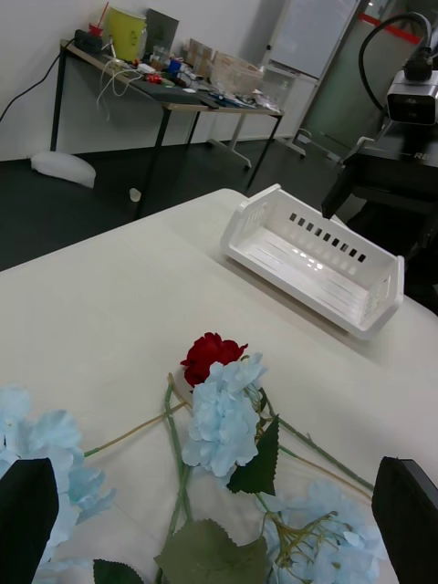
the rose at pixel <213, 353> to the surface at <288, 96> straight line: 182.0 inches.
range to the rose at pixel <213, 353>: 18.2 inches.
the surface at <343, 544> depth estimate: 12.9 inches.
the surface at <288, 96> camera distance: 168.7 inches.
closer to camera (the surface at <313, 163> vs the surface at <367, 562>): The surface at <367, 562>.
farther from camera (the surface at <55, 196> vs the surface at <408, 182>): The surface at <55, 196>.
